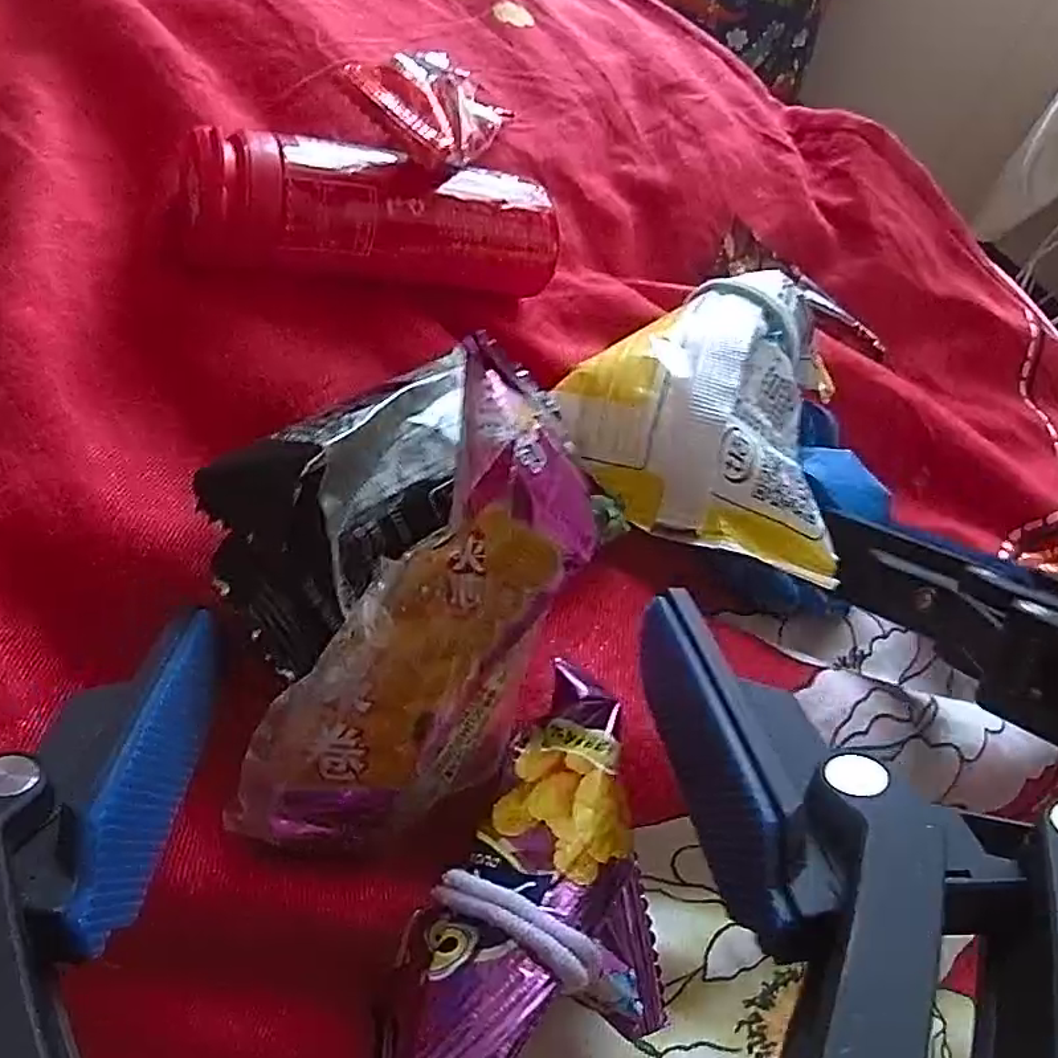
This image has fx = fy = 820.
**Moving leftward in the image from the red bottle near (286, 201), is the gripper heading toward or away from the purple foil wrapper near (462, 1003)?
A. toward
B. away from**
B.

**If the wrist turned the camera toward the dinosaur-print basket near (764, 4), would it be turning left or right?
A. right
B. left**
A.

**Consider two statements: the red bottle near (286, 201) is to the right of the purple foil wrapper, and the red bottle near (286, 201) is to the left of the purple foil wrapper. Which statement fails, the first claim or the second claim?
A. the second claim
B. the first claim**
B.

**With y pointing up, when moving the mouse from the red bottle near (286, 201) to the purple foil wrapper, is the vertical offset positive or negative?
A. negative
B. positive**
A.

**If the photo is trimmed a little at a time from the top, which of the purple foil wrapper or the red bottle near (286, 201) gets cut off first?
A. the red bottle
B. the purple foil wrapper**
A.

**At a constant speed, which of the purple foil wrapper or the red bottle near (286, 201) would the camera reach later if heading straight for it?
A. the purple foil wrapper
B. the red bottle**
B.

